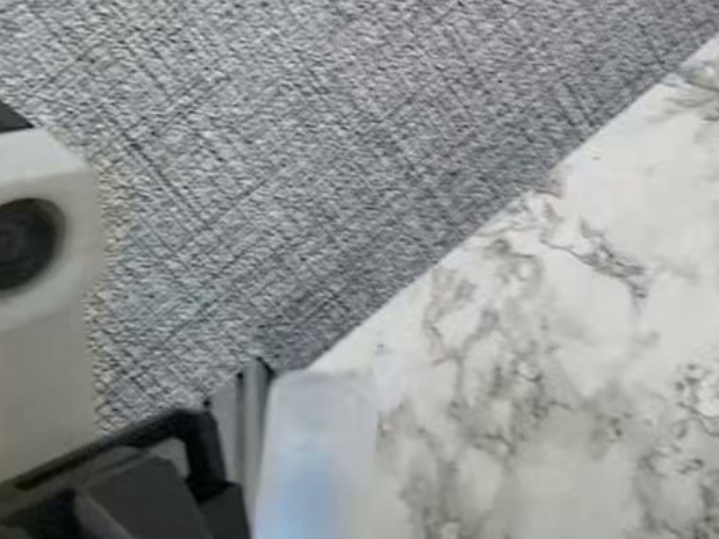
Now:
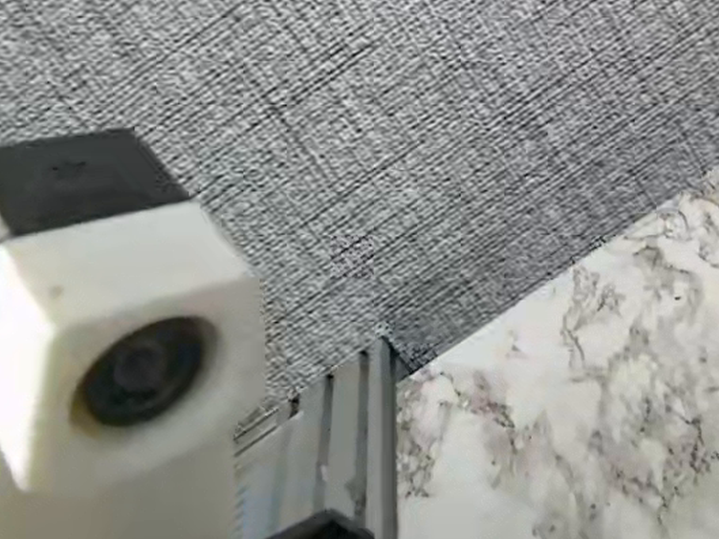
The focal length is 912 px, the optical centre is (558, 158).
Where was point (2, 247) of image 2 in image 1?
out of view
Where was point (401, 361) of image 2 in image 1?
[276, 377]
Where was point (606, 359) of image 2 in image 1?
[462, 340]
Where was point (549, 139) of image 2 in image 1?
[404, 154]
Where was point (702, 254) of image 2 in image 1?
[543, 239]
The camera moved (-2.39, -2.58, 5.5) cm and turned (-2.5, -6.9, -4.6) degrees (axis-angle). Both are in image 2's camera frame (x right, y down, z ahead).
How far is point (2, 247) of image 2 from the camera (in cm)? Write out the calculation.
In image 1: out of view, so can't triangulate
Depth by eye ≈ 11.9 cm
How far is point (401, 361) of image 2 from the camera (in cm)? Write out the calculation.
In image 1: (276, 377)
Lens distortion: small, but non-square pixels can throw off triangulation
Depth by eye ≈ 65.4 cm
